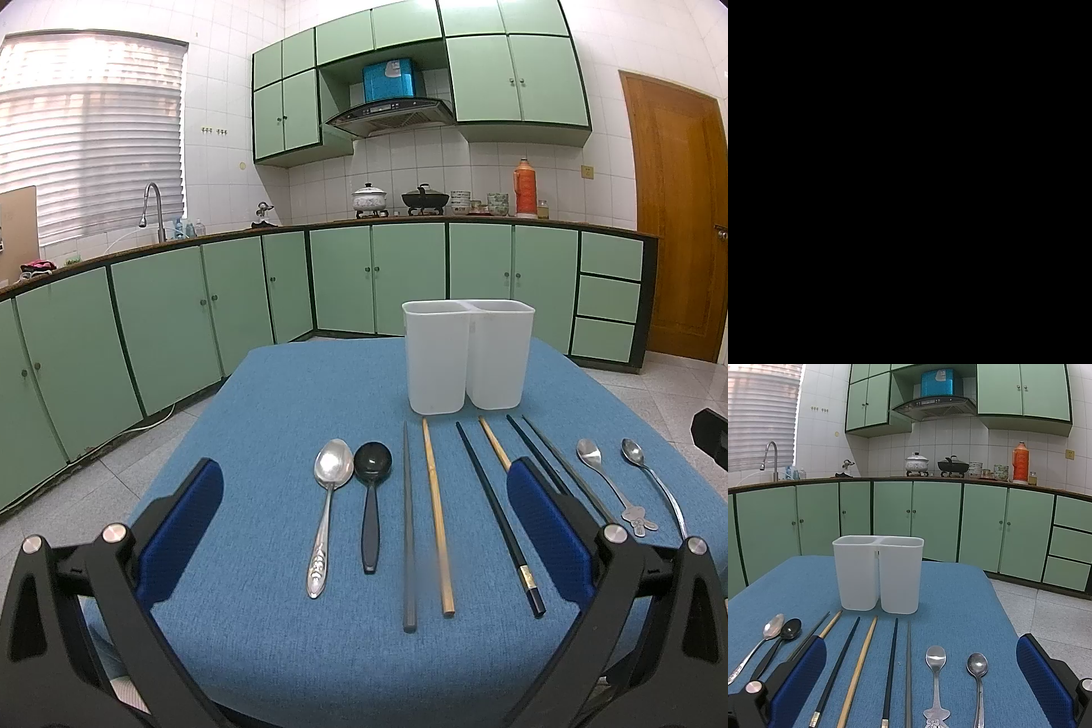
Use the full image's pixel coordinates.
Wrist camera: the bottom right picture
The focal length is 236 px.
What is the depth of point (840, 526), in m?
2.015
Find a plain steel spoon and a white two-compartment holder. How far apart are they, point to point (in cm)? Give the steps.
Plain steel spoon: at (977, 702), depth ~ 22.7 cm
White two-compartment holder: at (879, 574), depth ~ 40.0 cm
Difference across the image ~ 19.5 cm
Depth difference = 40.0 - 22.7 = 17.3 cm
Total distance = sqrt(difference across the image**2 + depth difference**2) = sqrt(19.5**2 + 17.3**2) = 26.1 cm
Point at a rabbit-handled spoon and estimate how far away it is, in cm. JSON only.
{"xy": [936, 687], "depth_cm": 25.4}
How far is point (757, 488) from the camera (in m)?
1.224
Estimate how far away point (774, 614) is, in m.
0.373
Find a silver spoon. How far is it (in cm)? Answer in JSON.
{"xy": [773, 627], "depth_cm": 31.4}
